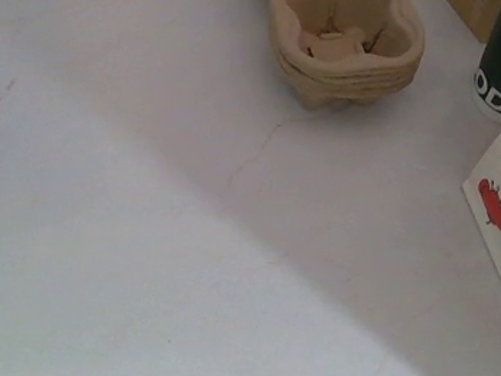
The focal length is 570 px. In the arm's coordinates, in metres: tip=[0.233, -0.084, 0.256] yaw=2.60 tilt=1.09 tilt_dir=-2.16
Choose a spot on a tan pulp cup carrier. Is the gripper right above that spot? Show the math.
Tan pulp cup carrier: pixel (347, 35)
Going straight down, the gripper lands: below the image
Gap right in the image ~ 0.093 m
Gap up in the image ~ 0.308 m
Image right, in the arm's axes = (cos(yaw), sin(yaw)) = (cos(2.60), sin(2.60)) = (-0.857, 0.516)
Image up, in the arm's axes = (-sin(yaw), cos(yaw)) = (-0.516, -0.857)
Move = gap right * image right + gap up * image up = 0.093 * (-0.857, 0.516) + 0.308 * (-0.516, -0.857) = (-0.239, -0.216) m
Target = tip + move = (0.233, -0.084) + (-0.239, -0.216) = (-0.006, -0.300) m
Length of the move = sqrt((-0.239)**2 + (-0.216)**2) = 0.322 m
Lined up (within 0.02 m)? 0.322 >= 0.02, so no
